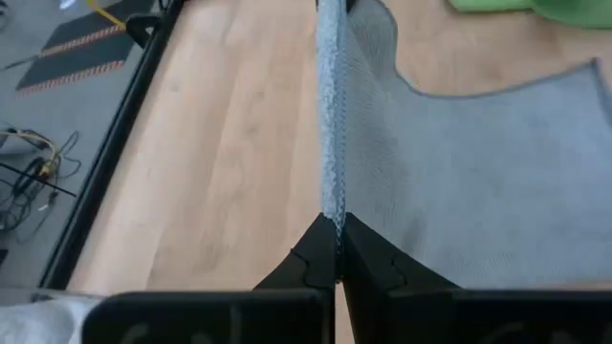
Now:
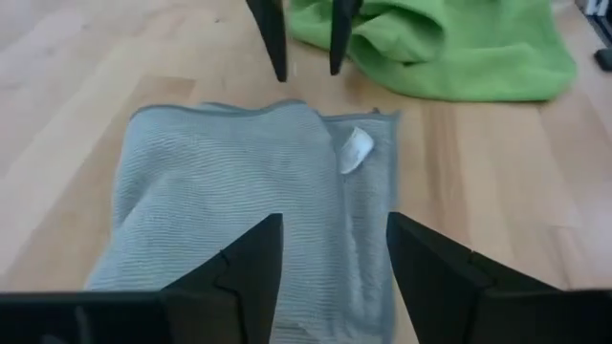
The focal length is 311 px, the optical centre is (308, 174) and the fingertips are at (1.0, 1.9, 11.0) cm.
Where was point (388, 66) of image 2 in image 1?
[581, 3]
